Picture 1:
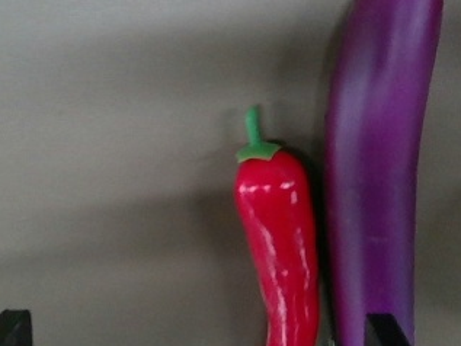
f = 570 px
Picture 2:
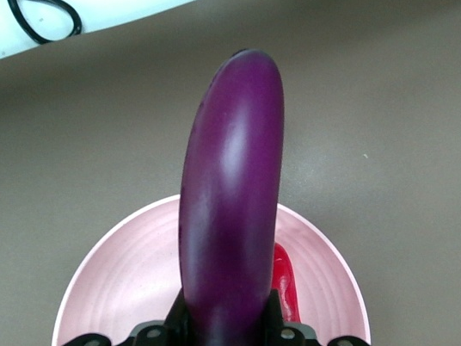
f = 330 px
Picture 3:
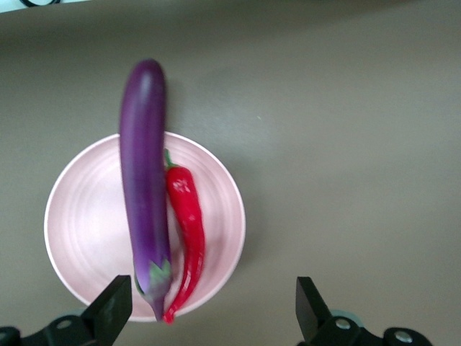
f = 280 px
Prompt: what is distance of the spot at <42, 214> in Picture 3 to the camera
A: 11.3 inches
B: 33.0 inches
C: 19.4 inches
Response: A: 11.3 inches

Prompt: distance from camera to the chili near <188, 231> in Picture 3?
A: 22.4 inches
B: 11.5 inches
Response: B: 11.5 inches

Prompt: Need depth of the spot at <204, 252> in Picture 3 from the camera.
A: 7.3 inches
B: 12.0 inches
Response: B: 12.0 inches

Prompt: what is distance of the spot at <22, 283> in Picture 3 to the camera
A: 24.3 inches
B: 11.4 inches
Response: B: 11.4 inches

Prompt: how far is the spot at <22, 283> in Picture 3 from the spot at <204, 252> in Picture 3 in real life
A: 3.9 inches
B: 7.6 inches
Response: B: 7.6 inches

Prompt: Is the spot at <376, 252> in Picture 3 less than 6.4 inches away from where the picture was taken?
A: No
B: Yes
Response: A: No

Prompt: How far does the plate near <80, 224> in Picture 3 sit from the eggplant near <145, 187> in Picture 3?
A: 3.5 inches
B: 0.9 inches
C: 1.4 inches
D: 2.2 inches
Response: A: 3.5 inches

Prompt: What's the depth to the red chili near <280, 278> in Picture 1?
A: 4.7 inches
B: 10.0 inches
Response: B: 10.0 inches

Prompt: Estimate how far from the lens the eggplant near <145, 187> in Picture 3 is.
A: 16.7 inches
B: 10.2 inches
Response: B: 10.2 inches

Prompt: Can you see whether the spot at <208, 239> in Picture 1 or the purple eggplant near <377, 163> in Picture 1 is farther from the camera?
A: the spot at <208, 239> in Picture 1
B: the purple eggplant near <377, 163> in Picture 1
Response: A: the spot at <208, 239> in Picture 1

